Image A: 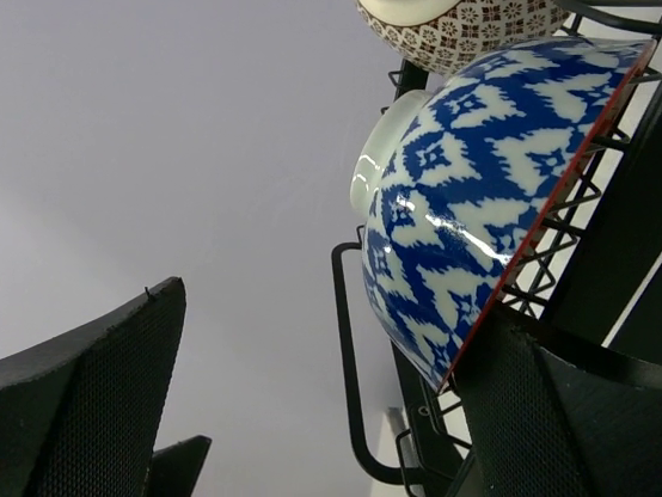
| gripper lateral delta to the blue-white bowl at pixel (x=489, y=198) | Right: 1.5 inches |
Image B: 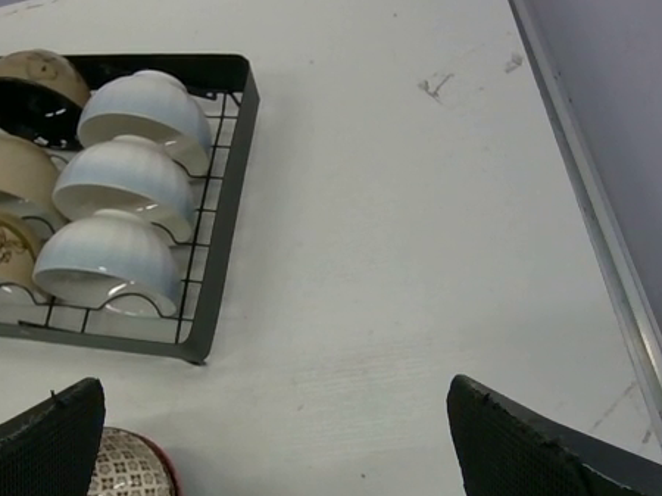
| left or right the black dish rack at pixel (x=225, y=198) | Left |
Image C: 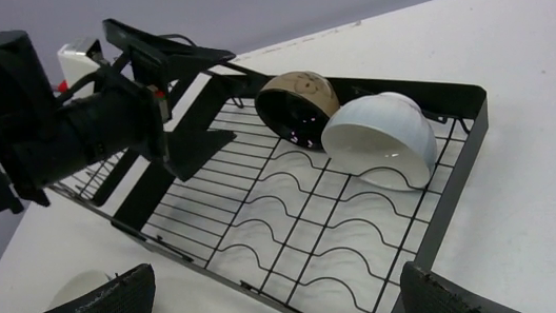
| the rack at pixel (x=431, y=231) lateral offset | Right: 5.2 inches |
